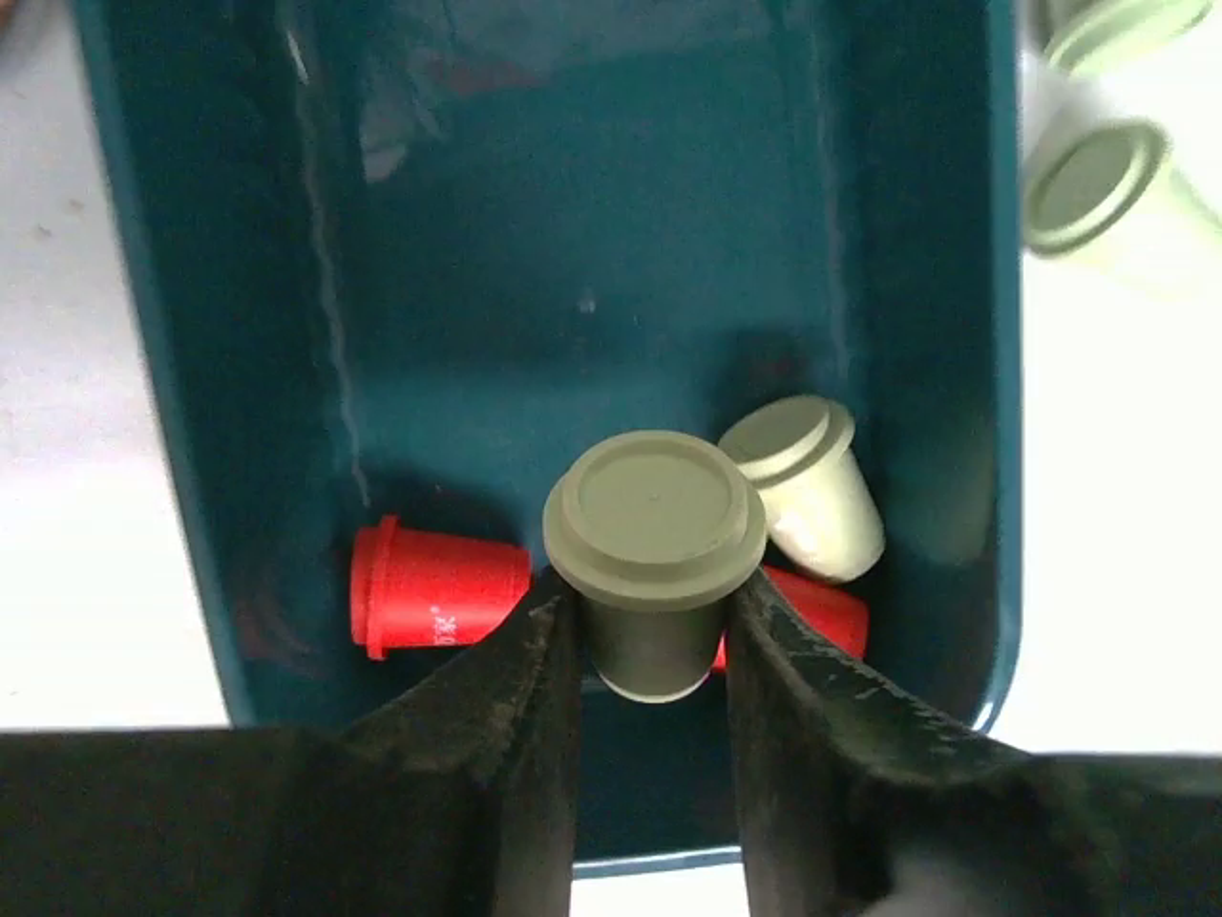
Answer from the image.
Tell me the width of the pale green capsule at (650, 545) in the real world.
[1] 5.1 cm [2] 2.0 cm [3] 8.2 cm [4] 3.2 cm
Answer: 4
